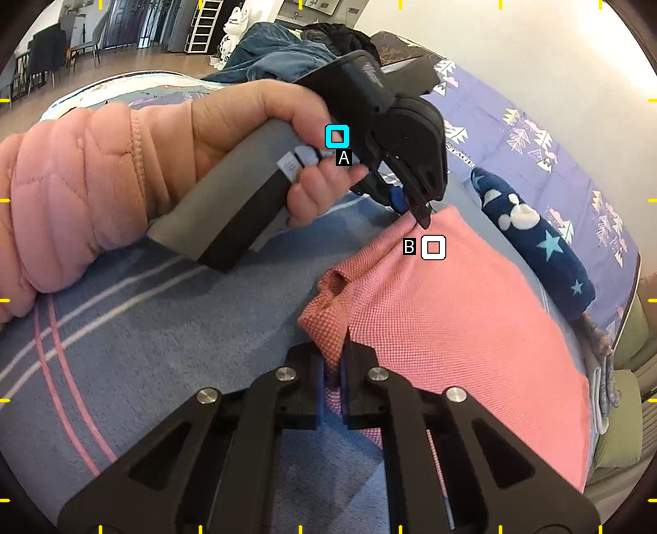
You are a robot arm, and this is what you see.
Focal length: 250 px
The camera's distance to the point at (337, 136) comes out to eleven centimetres.
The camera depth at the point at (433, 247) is twenty centimetres.
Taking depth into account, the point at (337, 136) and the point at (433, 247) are thirteen centimetres apart.
